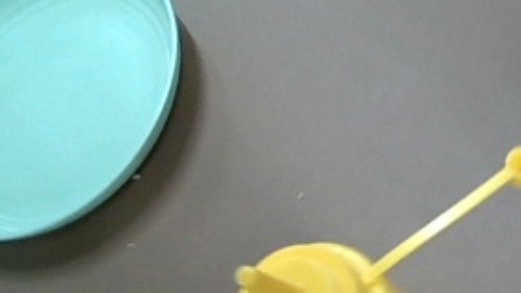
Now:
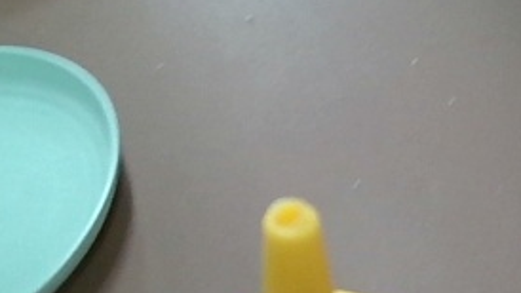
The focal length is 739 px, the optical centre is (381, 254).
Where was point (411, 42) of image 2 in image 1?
out of view
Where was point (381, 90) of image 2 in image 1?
out of view
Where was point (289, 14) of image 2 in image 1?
out of view
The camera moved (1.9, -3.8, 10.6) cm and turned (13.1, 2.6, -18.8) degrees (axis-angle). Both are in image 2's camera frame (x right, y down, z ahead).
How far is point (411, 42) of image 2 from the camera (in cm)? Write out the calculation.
In image 1: out of view, so can't triangulate
Depth ≈ 41.2 cm
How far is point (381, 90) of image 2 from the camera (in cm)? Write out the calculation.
In image 1: out of view, so can't triangulate
Depth ≈ 39.3 cm
